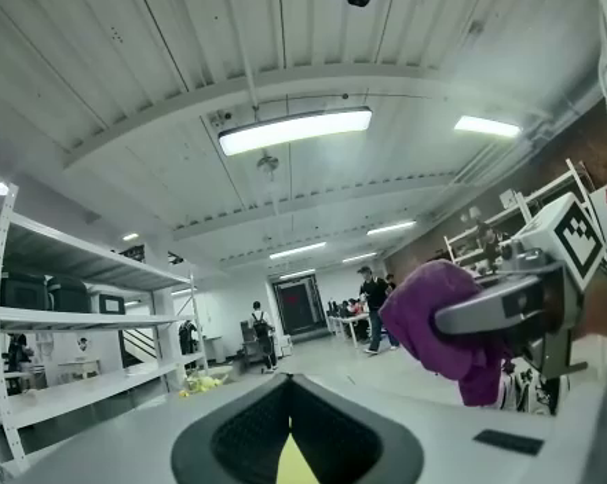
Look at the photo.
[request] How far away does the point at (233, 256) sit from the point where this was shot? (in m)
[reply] 4.78
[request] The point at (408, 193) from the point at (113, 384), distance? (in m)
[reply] 4.82
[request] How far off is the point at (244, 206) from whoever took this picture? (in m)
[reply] 3.03
